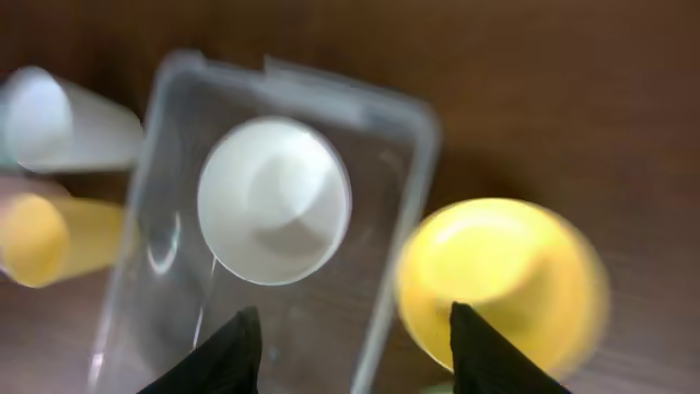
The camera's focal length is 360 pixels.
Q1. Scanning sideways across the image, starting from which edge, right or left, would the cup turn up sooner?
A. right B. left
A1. B.

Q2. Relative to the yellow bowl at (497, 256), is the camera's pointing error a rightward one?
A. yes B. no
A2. B.

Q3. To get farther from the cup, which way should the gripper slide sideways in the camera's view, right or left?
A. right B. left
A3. A.

